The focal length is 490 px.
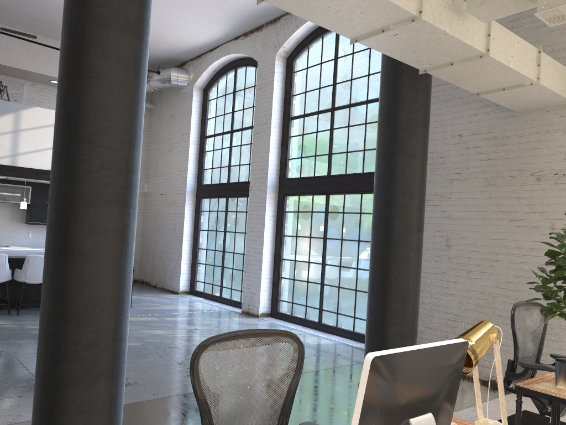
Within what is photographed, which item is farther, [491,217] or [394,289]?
[491,217]

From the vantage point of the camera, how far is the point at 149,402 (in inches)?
166

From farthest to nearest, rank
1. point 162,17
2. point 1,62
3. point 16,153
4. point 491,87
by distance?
1. point 1,62
2. point 162,17
3. point 16,153
4. point 491,87

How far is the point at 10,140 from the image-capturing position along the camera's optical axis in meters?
8.50

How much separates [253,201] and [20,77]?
6.28 meters

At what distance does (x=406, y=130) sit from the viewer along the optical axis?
191 inches

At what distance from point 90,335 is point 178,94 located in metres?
9.71

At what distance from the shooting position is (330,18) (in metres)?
3.35

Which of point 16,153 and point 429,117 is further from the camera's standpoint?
point 16,153

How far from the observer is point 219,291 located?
1037 cm

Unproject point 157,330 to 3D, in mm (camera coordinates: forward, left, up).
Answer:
(7109, 1824, -1602)

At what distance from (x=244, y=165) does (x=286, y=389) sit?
798cm

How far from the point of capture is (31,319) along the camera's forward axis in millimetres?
7324

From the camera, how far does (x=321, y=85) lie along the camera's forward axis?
832 centimetres

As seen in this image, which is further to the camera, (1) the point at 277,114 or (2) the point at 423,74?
(1) the point at 277,114

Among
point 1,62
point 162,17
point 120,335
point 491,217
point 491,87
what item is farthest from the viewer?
point 1,62

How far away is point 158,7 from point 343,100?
3826mm

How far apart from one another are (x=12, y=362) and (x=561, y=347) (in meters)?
5.59

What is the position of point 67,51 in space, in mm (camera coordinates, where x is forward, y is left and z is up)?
(2930, 1290, 1009)

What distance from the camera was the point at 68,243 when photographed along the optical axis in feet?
9.37

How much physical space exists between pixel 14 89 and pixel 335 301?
8609 mm

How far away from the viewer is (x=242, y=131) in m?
10.1

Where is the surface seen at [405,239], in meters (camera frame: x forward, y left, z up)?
(4.82, -1.21, -0.19)
